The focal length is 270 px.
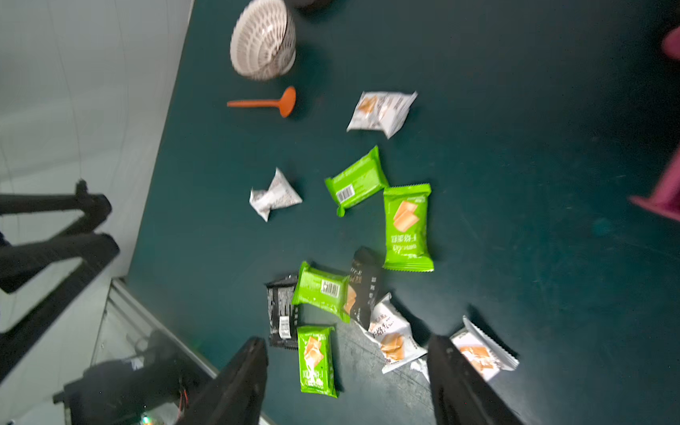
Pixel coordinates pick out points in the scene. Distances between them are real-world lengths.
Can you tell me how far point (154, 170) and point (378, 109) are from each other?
0.544 meters

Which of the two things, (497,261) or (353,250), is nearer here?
(497,261)

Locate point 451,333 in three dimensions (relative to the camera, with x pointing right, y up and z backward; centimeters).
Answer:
(11.3, -11.4, -27.7)

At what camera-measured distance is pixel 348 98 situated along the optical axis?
368mm

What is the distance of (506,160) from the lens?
269 millimetres

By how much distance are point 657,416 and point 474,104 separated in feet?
0.925

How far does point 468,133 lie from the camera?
11.37 inches

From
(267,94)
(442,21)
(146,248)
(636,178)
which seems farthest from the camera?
(146,248)

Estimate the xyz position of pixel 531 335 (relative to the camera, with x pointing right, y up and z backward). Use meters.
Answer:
(0.173, -0.103, -0.246)

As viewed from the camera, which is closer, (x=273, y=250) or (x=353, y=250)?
(x=353, y=250)

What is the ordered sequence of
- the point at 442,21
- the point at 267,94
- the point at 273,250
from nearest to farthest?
1. the point at 442,21
2. the point at 273,250
3. the point at 267,94

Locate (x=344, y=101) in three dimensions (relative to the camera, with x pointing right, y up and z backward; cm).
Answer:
(0.7, 14.6, -37.0)

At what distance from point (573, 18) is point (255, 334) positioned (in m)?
0.513

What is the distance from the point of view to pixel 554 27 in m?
0.261

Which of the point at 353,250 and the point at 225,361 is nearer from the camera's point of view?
the point at 353,250

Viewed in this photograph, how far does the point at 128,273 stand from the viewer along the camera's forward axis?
0.661 m

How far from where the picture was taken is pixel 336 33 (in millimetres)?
391

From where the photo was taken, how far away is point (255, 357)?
3.61 inches

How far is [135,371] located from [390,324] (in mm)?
393

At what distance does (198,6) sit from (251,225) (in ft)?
1.691

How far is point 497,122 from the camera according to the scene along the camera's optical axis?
27.6 cm

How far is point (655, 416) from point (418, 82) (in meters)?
0.344

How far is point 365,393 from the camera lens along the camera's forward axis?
0.312 meters
